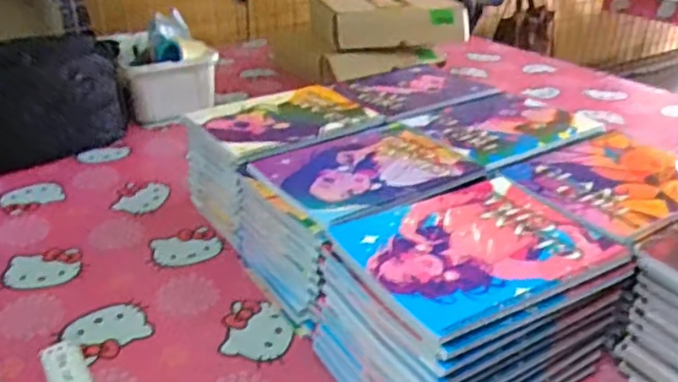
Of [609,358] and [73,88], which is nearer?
[609,358]

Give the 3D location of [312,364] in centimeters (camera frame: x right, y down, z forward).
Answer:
(-2.3, 15.3, 54.4)

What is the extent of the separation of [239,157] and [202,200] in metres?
0.147

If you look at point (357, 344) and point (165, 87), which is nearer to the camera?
point (357, 344)

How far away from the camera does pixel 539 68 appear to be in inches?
53.41

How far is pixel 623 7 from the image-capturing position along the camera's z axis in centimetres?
224.3

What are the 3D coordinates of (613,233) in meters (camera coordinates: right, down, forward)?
(0.230, 0.036, 0.519)

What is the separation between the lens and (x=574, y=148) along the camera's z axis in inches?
26.31

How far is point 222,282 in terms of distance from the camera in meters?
0.652

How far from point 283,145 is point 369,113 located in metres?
0.134

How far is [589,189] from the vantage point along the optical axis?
1.930 feet

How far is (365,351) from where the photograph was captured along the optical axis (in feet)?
1.610

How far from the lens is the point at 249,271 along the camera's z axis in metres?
0.658

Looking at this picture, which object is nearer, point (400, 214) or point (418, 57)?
point (400, 214)

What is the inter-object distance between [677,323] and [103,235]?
1.990 ft

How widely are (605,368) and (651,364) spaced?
3.9 cm

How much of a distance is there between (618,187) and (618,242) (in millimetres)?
98

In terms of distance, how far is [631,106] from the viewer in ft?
3.796

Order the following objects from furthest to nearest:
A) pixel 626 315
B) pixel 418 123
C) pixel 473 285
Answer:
pixel 418 123 → pixel 626 315 → pixel 473 285

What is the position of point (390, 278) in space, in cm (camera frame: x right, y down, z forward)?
(3.8, 6.5, 45.9)

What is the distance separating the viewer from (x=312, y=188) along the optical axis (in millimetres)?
588

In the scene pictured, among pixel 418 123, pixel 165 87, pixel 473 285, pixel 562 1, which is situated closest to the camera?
pixel 473 285

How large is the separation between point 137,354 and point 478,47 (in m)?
1.176
